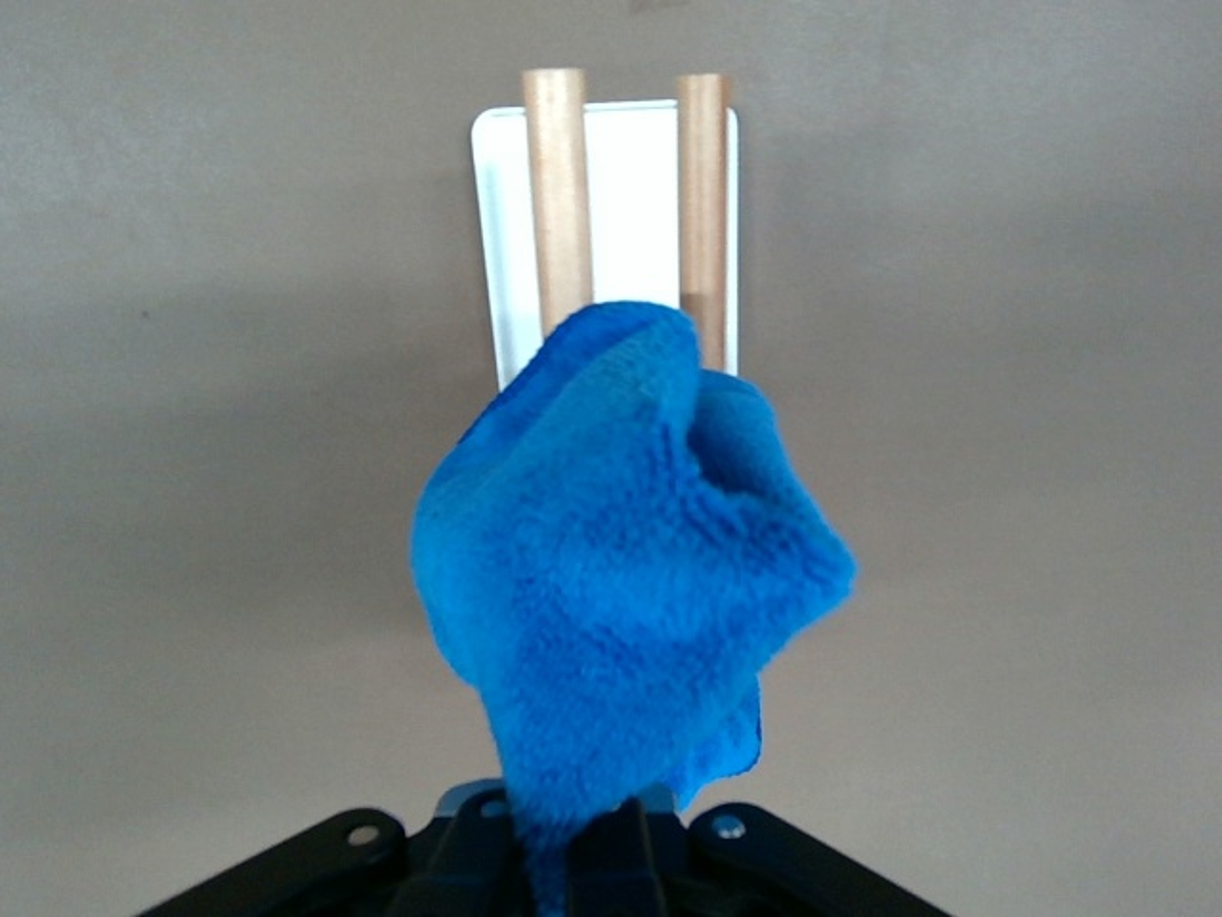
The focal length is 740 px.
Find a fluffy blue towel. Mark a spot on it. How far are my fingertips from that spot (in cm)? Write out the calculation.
Where the fingertips would meet: pixel (570, 746), depth ≈ 16.4 cm
Fluffy blue towel: pixel (621, 543), depth ≈ 12.6 cm
Ahead = object depth − fingertip depth = 12.6 − 16.4 = -3.8 cm
Right of the fingertips ≈ 1.1 cm
Down from the fingertips ≈ -4.9 cm
Distance = √(ahead² + right² + down²) = √((-3.8)² + 1.1² + (-4.9)²) = 6.3 cm
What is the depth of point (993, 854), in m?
0.47
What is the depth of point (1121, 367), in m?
0.35
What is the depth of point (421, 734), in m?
0.40
